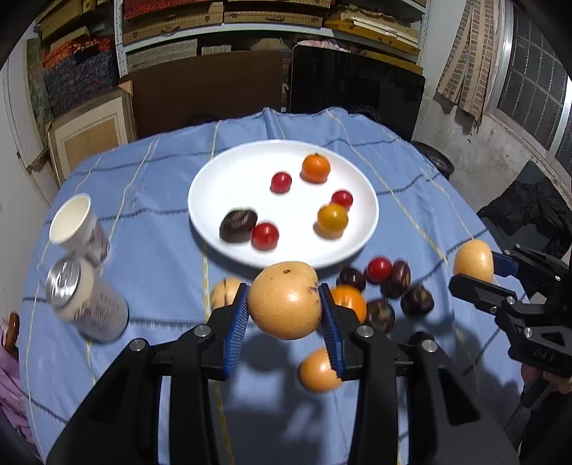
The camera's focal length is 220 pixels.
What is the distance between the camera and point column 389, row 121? 1222 millimeters
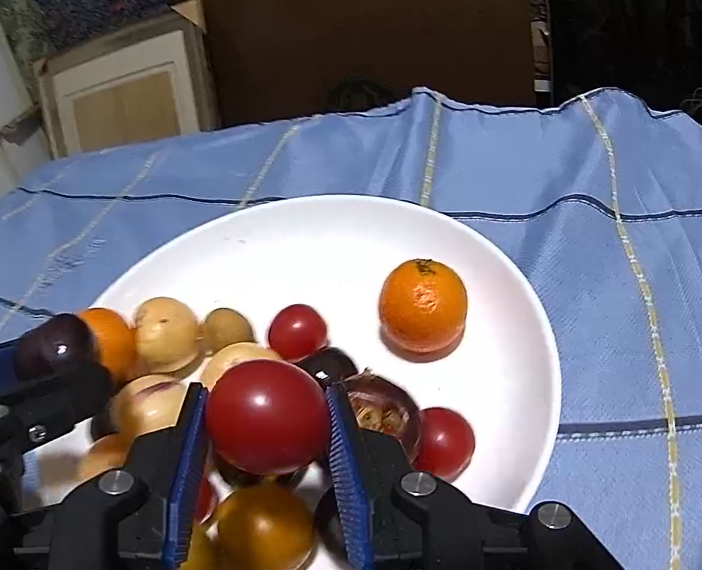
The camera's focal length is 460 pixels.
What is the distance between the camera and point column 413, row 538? 67 millimeters
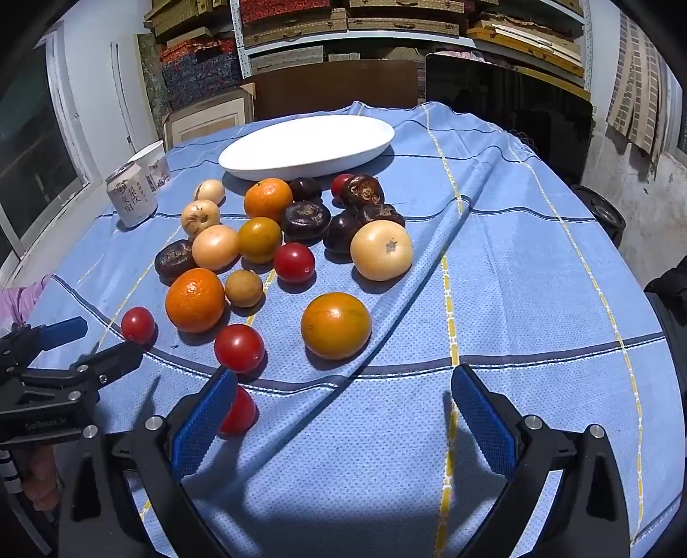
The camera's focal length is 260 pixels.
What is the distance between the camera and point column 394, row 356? 149 millimeters
